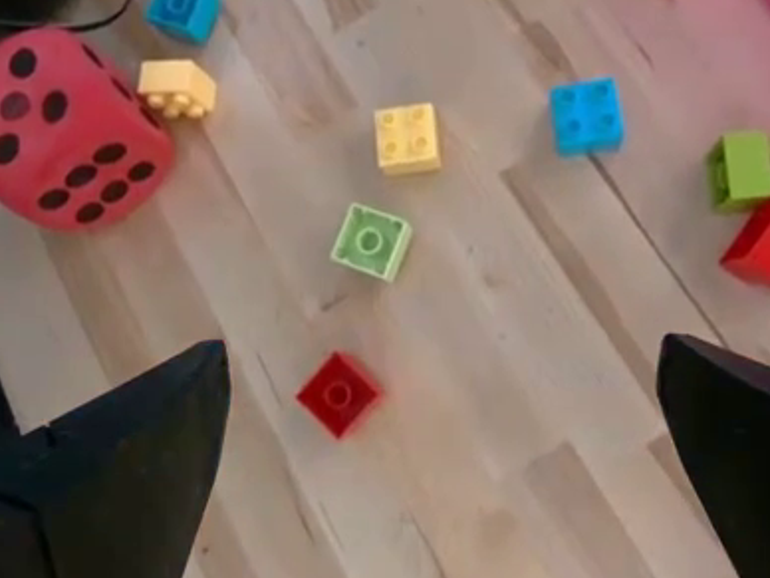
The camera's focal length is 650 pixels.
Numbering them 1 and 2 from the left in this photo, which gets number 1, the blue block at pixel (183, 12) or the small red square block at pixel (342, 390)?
the blue block

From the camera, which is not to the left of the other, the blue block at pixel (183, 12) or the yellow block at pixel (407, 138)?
the yellow block

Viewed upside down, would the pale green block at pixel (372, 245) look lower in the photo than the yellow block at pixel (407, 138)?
no

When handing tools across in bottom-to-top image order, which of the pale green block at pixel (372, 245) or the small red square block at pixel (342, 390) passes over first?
the small red square block

